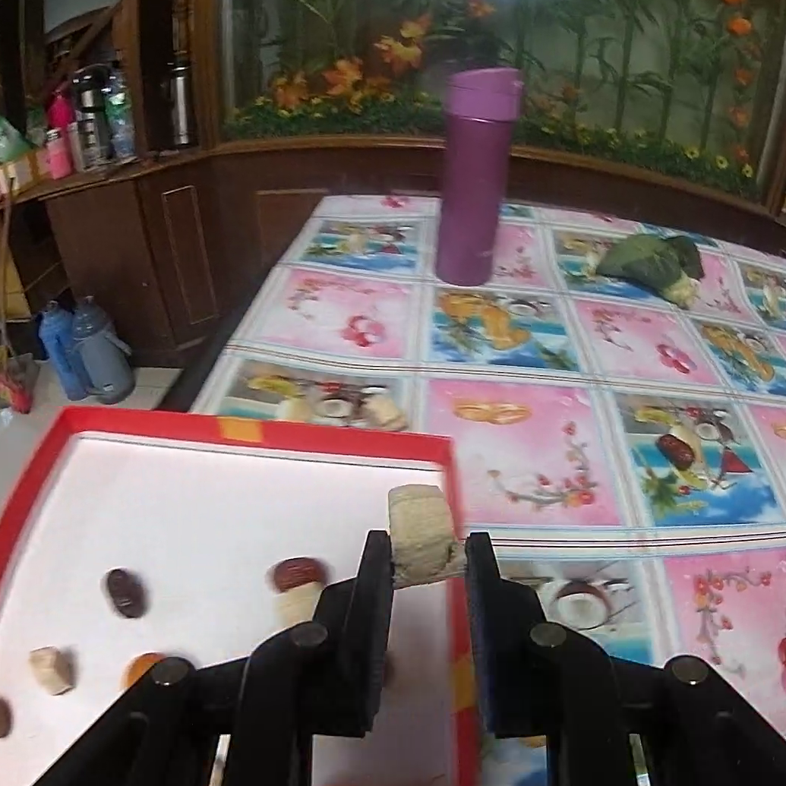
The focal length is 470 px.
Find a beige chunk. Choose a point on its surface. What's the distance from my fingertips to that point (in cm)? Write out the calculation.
Where the fingertips would meet: at (428, 546), depth ≈ 13.1 cm
Beige chunk: at (427, 552), depth ≈ 11.2 cm
Ahead = object depth - fingertip depth = 11.2 - 13.1 = -1.9 cm
Right of the fingertips ≈ 0.0 cm
Down from the fingertips ≈ -0.3 cm
Total distance = sqrt(ahead^2 + right^2 + down^2) = sqrt((-1.9)^2 + 0.0^2 + (-0.3)^2) = 1.9 cm
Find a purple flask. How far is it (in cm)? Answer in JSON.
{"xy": [481, 99], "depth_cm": 33.1}
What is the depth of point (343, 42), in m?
0.958
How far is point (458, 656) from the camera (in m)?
0.194
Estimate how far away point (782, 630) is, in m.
0.208
